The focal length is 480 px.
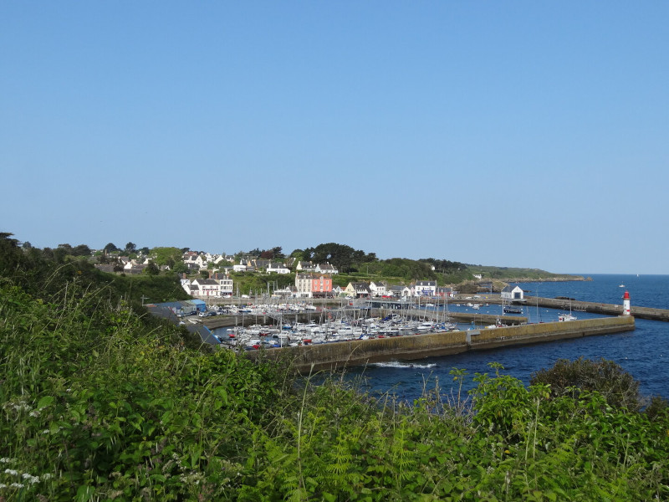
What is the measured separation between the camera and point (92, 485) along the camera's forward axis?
85.9 inches

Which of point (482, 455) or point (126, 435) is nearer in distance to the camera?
point (126, 435)

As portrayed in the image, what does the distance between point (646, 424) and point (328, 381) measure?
357cm

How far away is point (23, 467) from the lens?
6.79 feet

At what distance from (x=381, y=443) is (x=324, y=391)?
217cm

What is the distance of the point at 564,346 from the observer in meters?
39.1

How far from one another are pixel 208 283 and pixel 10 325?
239 feet

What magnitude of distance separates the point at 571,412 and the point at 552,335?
41.5 m

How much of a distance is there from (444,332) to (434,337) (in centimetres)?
330

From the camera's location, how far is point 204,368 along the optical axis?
515 cm

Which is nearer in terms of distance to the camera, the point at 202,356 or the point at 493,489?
the point at 493,489

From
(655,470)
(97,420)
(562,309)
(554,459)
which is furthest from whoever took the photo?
(562,309)

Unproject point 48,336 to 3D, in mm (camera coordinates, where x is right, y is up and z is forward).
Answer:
(-2640, -792, 4465)

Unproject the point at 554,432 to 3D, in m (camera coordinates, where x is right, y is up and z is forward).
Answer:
(1.78, -1.47, 3.91)

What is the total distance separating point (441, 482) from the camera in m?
2.38

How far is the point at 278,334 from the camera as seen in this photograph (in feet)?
132

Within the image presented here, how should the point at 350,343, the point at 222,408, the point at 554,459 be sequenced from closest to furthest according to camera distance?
the point at 554,459 → the point at 222,408 → the point at 350,343

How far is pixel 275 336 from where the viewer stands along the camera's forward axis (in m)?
39.5

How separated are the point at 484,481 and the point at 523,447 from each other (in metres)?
1.61

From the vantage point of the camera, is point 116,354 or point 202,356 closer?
point 116,354

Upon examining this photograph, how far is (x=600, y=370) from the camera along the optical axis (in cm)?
1625

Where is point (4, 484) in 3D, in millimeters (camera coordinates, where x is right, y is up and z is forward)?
(-1281, -904, 1875)

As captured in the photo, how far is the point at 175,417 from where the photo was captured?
2.77 m
